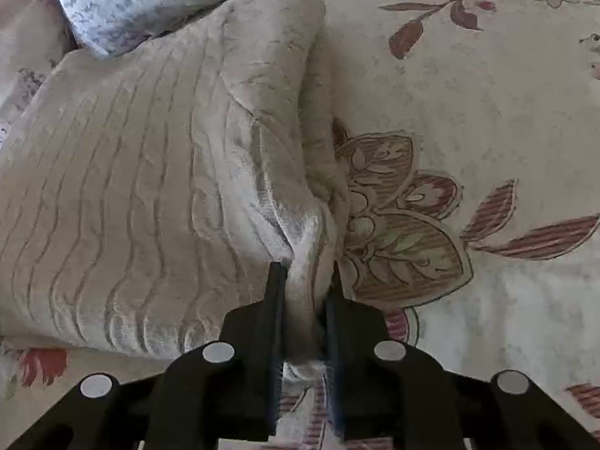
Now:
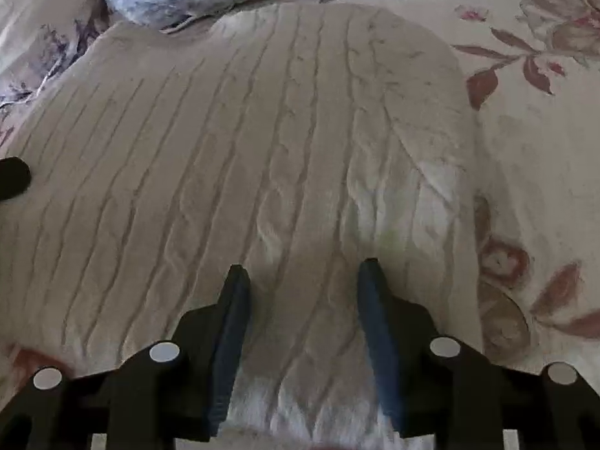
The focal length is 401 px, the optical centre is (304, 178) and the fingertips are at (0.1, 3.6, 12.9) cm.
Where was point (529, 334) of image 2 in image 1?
[460, 261]
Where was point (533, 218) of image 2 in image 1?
[461, 147]
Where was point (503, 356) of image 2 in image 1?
[432, 288]
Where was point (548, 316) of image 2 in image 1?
[482, 240]
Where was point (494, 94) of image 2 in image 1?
[419, 42]
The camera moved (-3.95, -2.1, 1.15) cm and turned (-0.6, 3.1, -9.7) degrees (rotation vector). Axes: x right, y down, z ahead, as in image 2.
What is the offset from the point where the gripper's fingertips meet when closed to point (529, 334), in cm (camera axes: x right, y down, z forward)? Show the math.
Match in image 1: (460, 261)
Lens distortion: too large to triangulate
Depth by eye ≈ 12.1 cm
Right of the camera ≈ 8.2 cm
Down from the camera ≈ 5.7 cm
Offset = (right, down, depth) - fingertips = (8.2, 5.7, 12.1) - (0.1, 3.6, 12.9) = (8.1, 2.1, -0.8) cm
If I closed now, would that point be between the fingertips? no
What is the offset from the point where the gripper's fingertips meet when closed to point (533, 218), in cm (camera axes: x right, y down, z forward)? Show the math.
Match in image 1: (461, 147)
Lens distortion: too large to triangulate
Depth by eye ≈ 15.0 cm
Right of the camera ≈ 9.7 cm
Down from the camera ≈ 1.7 cm
Offset = (right, down, depth) - fingertips = (9.7, 1.7, 15.0) - (0.1, 3.6, 12.9) = (9.6, -1.9, 2.1) cm
If I closed now, would that point be between the fingertips? no
